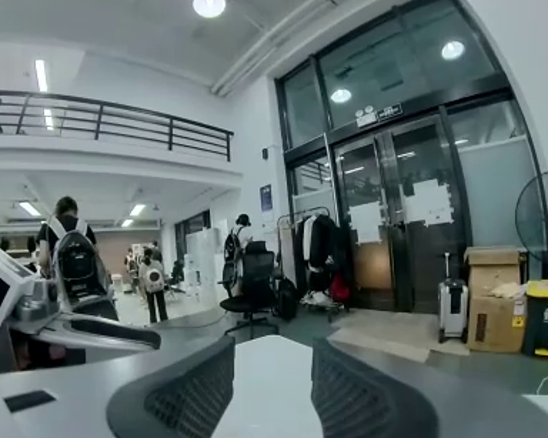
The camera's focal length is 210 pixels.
3D dist the point at (408, 271) to the point at (437, 280) - 0.37 m
the point at (331, 237) distance from viewpoint - 2.76 m
depth excess of the point at (274, 97) over the point at (421, 324) - 2.09 m
the point at (408, 271) depth - 2.41 m
the point at (437, 280) vs the point at (301, 267) nearer - The point at (437, 280)
the point at (431, 227) distance from viewpoint - 2.25 m
distance from the point at (421, 324) to the point at (431, 227) - 1.14 m
true distance the point at (331, 237) to the point at (301, 267) - 1.04 m
